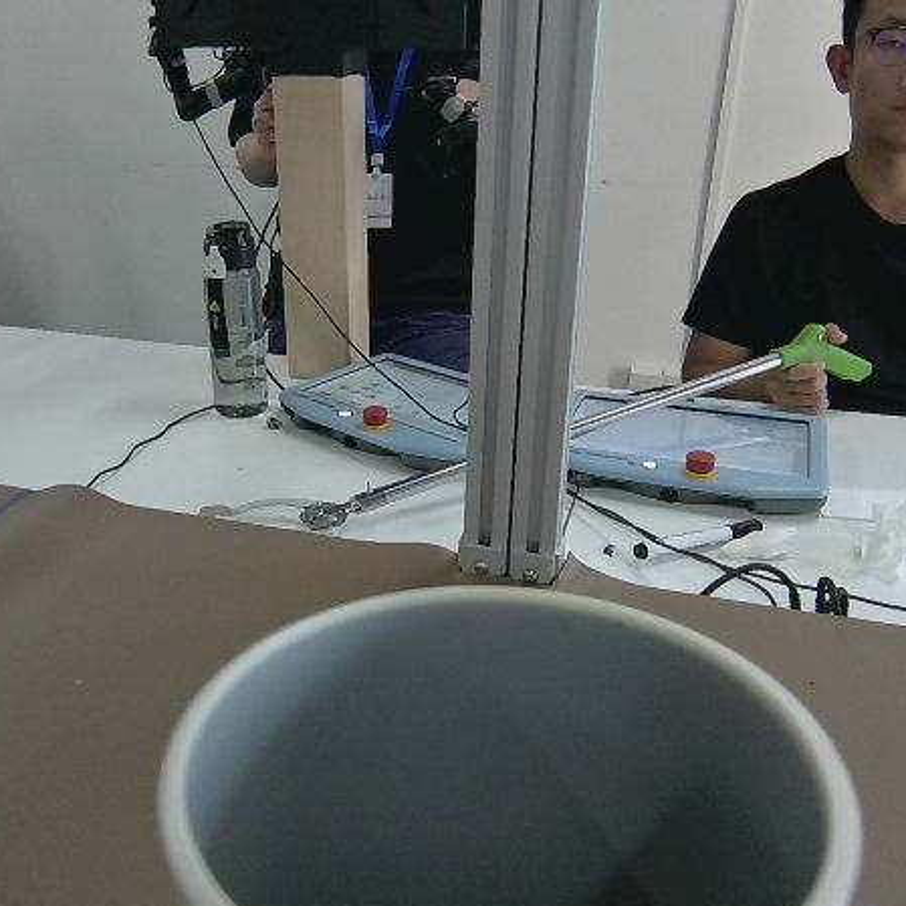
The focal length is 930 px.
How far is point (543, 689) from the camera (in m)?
0.15
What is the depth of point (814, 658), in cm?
54.9
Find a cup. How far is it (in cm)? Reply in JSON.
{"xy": [473, 777], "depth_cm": 15.8}
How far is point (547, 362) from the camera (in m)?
0.55
